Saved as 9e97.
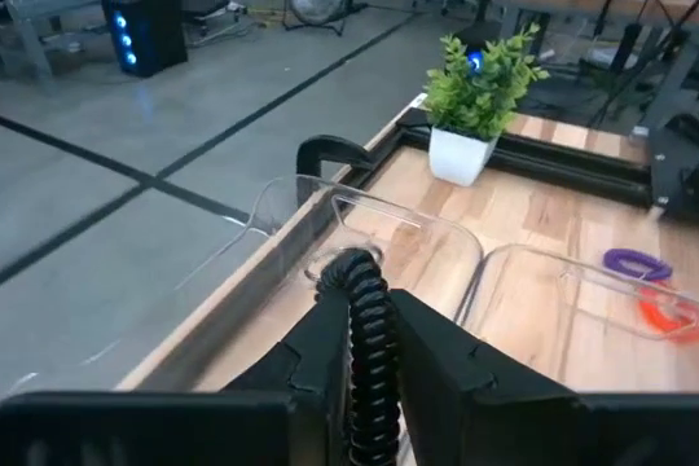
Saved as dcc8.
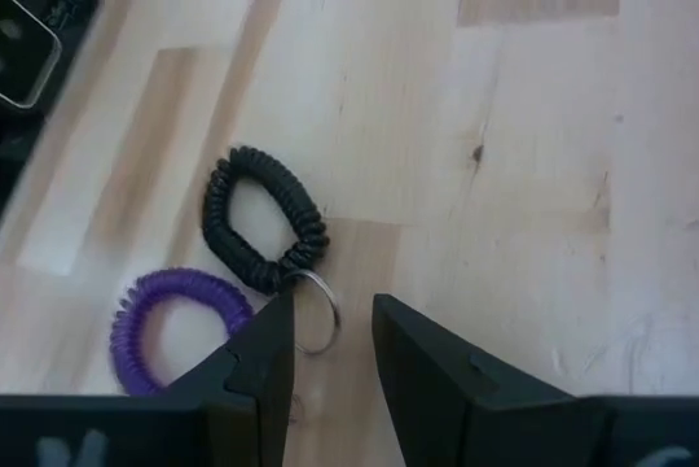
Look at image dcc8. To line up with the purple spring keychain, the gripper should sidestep left.
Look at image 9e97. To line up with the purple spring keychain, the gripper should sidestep right.
